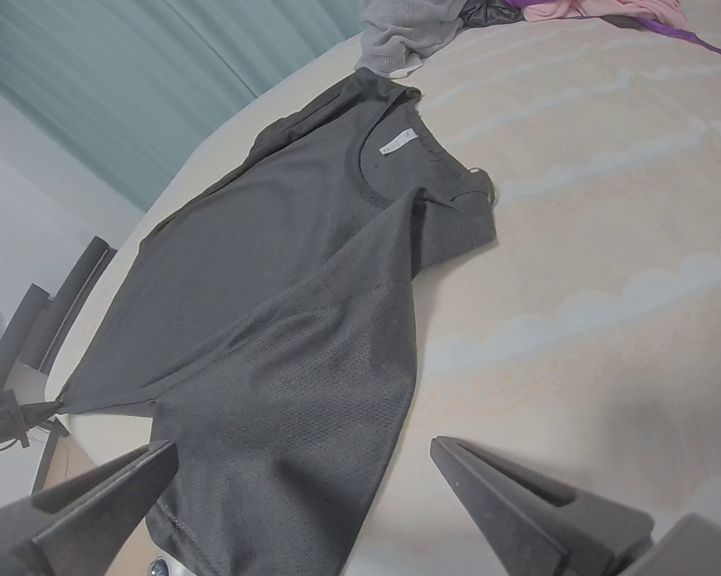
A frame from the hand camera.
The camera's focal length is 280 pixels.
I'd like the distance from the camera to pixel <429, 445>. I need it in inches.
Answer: 3.7 inches
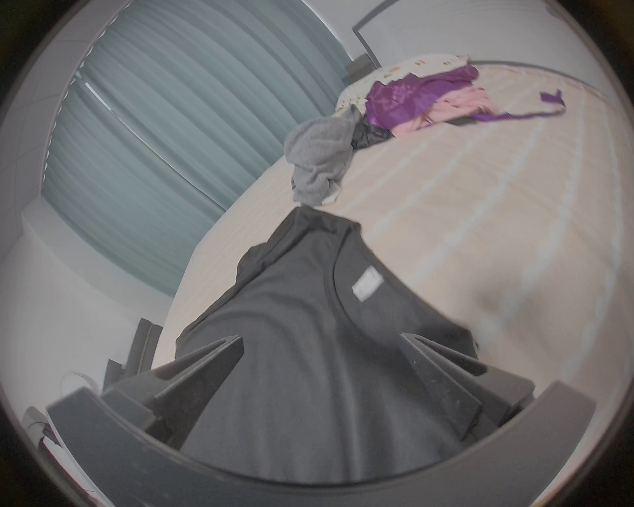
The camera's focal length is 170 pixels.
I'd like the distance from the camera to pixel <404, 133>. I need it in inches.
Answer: 11.3 inches
